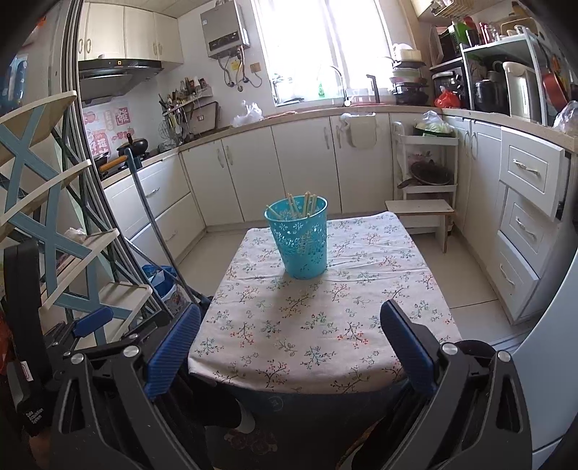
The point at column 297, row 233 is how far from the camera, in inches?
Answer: 17.2 in
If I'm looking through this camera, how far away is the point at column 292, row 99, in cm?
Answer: 163.8 cm
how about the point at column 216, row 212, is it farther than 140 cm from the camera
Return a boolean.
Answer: true
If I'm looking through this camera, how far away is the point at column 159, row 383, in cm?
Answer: 6.2 cm
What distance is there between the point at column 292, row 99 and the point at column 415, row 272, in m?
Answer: 1.781 m
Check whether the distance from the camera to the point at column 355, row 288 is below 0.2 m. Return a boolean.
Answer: false
